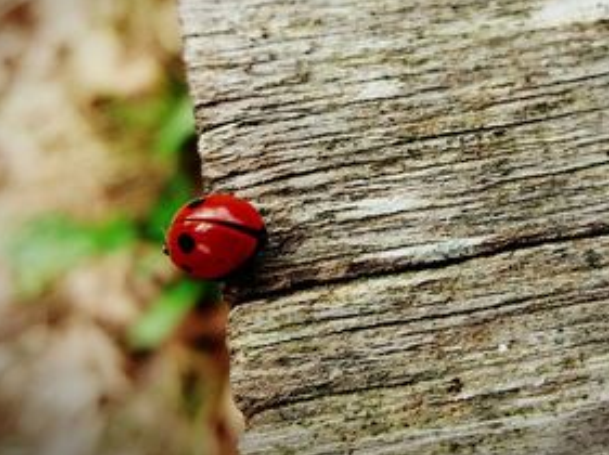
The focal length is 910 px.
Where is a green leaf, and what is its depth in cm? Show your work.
Position in the image: (61, 248)
Opposite edges: (11, 263), (131, 224)
Size in pixels = sqrt((131 - 11)**2 + (263 - 224)**2) = 126 px
True size ~ 1.5 cm
Distance from the camera = focal length * true size / size in pixels = 910 * 1.5 / 126 = 10.8 cm
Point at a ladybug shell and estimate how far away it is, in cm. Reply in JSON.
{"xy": [215, 237], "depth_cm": 5.8}
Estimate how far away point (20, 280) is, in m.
0.110
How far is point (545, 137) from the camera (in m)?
0.064
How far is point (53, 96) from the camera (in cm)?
12.0
